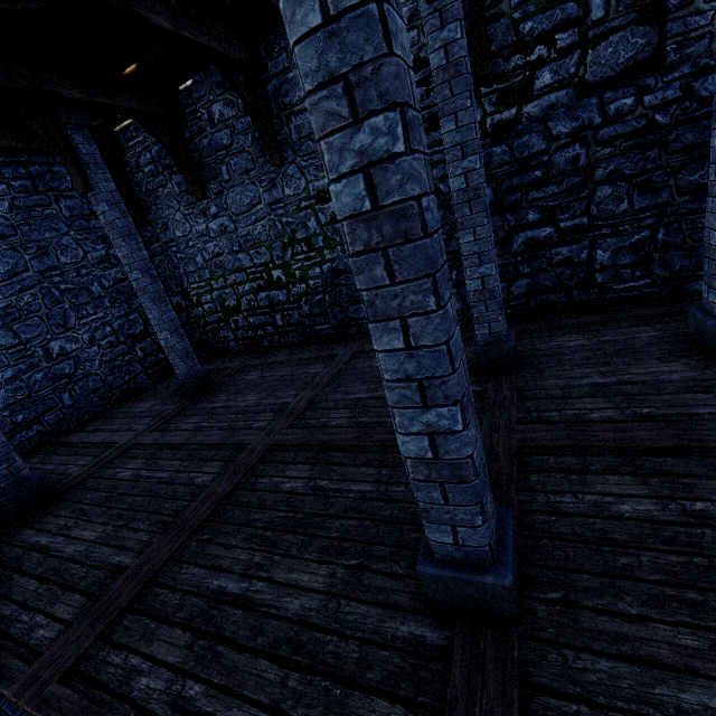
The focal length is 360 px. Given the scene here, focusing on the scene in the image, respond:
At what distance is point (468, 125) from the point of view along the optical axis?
3910 mm

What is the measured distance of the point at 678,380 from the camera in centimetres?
368

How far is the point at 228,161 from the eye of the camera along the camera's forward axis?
7.88m

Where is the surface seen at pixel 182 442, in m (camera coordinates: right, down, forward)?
(-2.71, 1.31, 5.55)

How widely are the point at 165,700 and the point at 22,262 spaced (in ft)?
28.7

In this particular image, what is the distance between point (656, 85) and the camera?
489 centimetres

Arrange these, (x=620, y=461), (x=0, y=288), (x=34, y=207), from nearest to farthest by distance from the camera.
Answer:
(x=620, y=461), (x=0, y=288), (x=34, y=207)

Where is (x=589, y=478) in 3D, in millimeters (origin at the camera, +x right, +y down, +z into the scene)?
(1854, 965, 2873)

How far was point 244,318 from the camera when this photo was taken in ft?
31.6

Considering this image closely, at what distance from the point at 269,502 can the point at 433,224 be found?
3256 mm

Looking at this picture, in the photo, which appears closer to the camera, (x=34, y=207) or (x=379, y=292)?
(x=379, y=292)

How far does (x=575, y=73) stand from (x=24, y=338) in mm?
10896

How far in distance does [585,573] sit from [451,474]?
4.17 ft

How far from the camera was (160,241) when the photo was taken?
9547 millimetres

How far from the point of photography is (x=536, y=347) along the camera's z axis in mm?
5242

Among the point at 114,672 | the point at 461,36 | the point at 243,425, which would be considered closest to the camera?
the point at 114,672

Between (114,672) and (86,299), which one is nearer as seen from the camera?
(114,672)

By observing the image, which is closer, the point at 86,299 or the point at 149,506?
the point at 149,506

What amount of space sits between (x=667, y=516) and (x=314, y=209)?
7.35 metres

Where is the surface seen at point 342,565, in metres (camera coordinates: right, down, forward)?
(-0.12, 1.61, 2.78)

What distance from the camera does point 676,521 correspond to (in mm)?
2373

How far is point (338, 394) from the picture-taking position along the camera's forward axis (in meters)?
5.66

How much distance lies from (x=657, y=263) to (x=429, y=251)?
19.2ft
